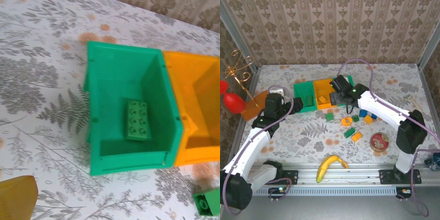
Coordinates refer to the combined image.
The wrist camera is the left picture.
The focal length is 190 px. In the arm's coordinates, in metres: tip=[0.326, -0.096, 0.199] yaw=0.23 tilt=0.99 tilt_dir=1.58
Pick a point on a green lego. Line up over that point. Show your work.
Green lego: pixel (210, 201)
Going straight down, the gripper lands at: (87, 204)
Gap right in the image ≈ 0.170 m
Gap up in the image ≈ 0.004 m
Image right, in the arm's axes = (cos(yaw), sin(yaw)) = (cos(0.23), sin(0.23)) = (0.974, 0.228)
Image up, in the arm's axes = (-sin(yaw), cos(yaw)) = (-0.228, 0.974)
Move = gap right · image right + gap up · image up = 0.170 · (0.974, 0.228) + 0.004 · (-0.228, 0.974) = (0.165, 0.043) m
New position = tip + move = (0.326, -0.096) + (0.165, 0.043) = (0.491, -0.053) m
Length of the move = √(0.165² + 0.043²) = 0.171 m
Lined up before moving (within 0.02 m)? 0.171 ≥ 0.02, so no
